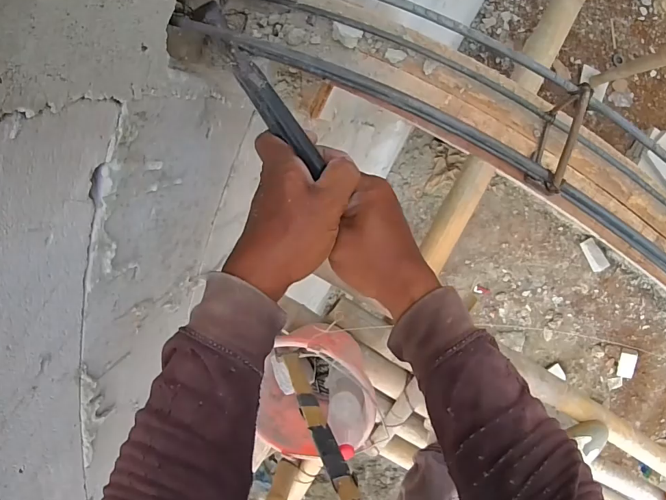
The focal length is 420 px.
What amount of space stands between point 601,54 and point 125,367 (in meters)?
2.779

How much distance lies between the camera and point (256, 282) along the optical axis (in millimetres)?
263

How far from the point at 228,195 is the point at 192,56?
165 mm

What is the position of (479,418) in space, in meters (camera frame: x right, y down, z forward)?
(0.094, 0.108, 0.245)

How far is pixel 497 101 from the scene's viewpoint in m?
0.321

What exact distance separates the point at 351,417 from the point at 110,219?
1.672ft

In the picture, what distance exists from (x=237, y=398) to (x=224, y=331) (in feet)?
0.141

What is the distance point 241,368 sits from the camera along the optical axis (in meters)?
0.251

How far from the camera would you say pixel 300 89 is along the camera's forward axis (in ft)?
1.350

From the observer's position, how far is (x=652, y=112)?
2.031 meters

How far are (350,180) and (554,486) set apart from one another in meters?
0.251

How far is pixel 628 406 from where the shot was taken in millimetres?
2520

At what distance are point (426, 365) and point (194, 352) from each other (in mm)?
156

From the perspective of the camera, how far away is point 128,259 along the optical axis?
0.308 meters

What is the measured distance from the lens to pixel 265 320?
0.873ft

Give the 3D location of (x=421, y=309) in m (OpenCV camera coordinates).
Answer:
(0.060, 0.040, 0.281)

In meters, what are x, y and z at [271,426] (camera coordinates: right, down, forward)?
(-0.118, 0.319, 0.719)

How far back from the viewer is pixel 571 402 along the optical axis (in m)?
0.712
